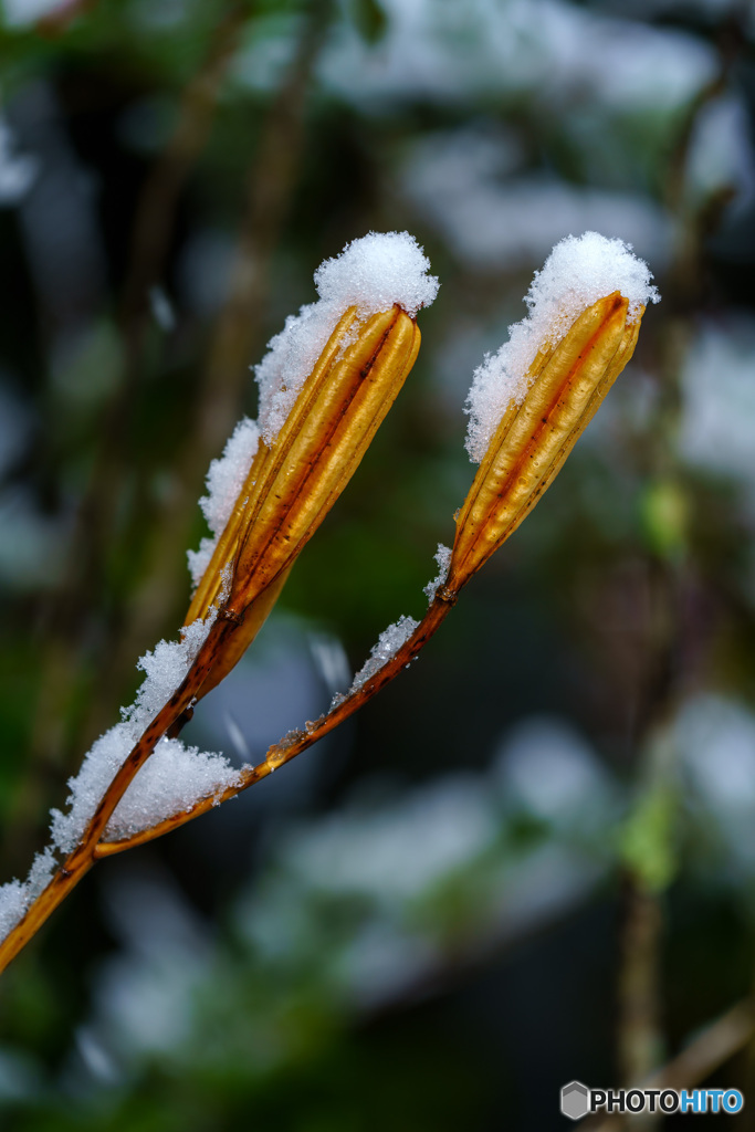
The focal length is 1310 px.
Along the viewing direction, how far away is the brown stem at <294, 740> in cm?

That's 17.9 cm.

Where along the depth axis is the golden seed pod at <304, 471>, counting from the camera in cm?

I'd say 16.8 cm.

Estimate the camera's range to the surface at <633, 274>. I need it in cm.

Its depth is about 17.0 cm.

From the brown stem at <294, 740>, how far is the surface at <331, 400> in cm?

Approximately 4.7 cm.

